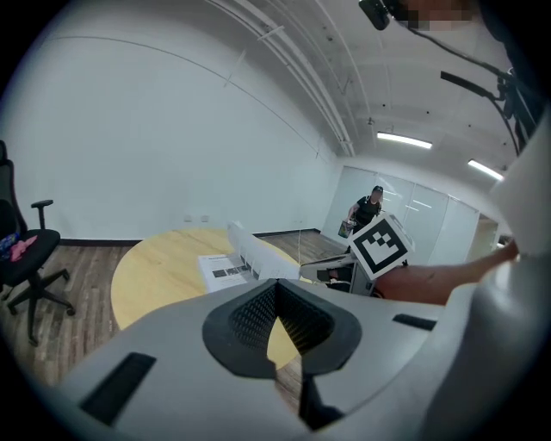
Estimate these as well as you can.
Input: how much further back is the spot at pixel (320, 242) compared to the spot at pixel (216, 289)
Output: 308 centimetres
Input: what is distance of the spot at pixel (320, 133) to the camera
Output: 279 centimetres
Input: Between the spot at pixel (320, 133) and the spot at pixel (216, 289), what's the distance?
Output: 359 centimetres
Input: Is the spot at pixel (242, 112) nearer to the camera than the spot at pixel (322, 272), or the other way round?
Output: The spot at pixel (322, 272)
Input: Which sits in front relative to the camera, the spot at pixel (337, 160) or the spot at pixel (350, 147)?
Output: The spot at pixel (350, 147)
